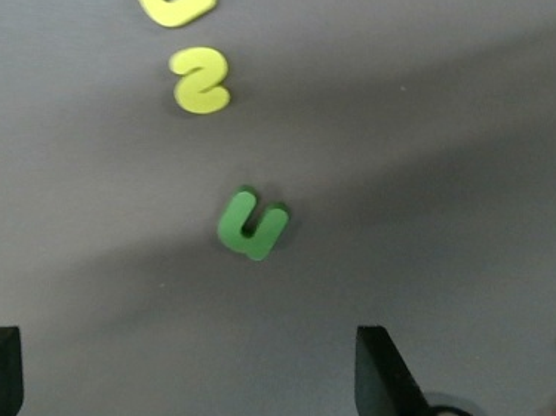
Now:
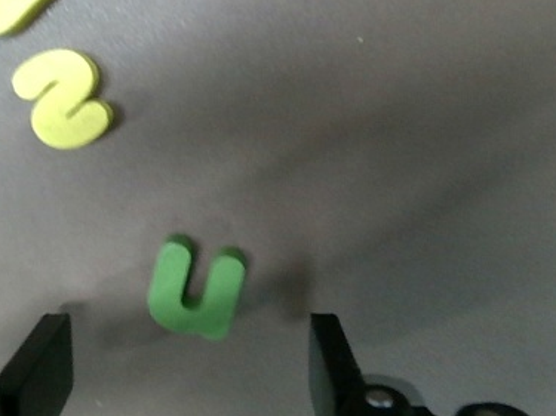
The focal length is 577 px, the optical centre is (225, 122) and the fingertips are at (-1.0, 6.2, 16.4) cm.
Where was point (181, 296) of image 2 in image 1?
[242, 227]
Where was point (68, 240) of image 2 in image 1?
[175, 173]
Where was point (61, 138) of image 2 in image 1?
[192, 105]
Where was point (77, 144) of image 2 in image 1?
[202, 111]
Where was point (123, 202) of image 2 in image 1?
[220, 155]
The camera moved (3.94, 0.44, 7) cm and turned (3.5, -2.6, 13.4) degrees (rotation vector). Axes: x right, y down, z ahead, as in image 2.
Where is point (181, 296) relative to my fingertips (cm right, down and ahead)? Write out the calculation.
In image 1: (242, 227)
Lens distortion: small
Without the rotation = (242, 227) rotated by (-3.5, 2.6, -13.4) degrees = (297, 254)
Disparity in x = 297 − 181 = 116 px
Pixels from centre = 297 − 225 = 72 px
Depth = (focal length × move right − pixels from centre × move ahead) / disparity = (577 × 3.94 − 72 × 7) / 116 = (2273.38 − 504) / 116 = 1769.38 / 116 = 15.3 cm
Right of the camera = (x − centre x) × depth / focal length = (181 − 225) × 15.3 / 577 = -1.2 cm
Down from the camera = (y − centre y) × depth / focal length = (296 − 122) × 15.3 / 577 = 4.6 cm
From the fingertips = (right, down, depth) − fingertips = (-1.2, 4.6, 15.3) − (-1.0, 6.2, 16.4) = (-0.2, -1.6, -1.1) cm
If I closed now, would that point be between the fingertips? maybe
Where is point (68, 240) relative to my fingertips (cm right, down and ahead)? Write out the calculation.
In image 1: (175, 173)
Lens distortion: small
Without the rotation = (175, 173) rotated by (-3.5, 2.6, -13.4) degrees = (218, 216)
Disparity in x = 218 − 68 = 150 px
Pixels from centre = 218 − 225 = -7 px
Depth = (focal length × move right − pixels from centre × move ahead) / disparity = (577 × 3.94 − (-7) × 7) / 150 = (2273.38 − (-49)) / 150 = 2322.38 / 150 = 15.5 cm
Right of the camera = (x − centre x) × depth / focal length = (68 − 225) × 15.5 / 577 = -4.2 cm
Down from the camera = (y − centre y) × depth / focal length = (240 − 122) × 15.5 / 577 = 3.2 cm
From the fingertips = (right, down, depth) − fingertips = (-4.2, 3.2, 15.5) − (-1.0, 6.2, 16.4) = (-3.2, -3.0, -0.9) cm
If I closed now, would that point be between the fingertips? no
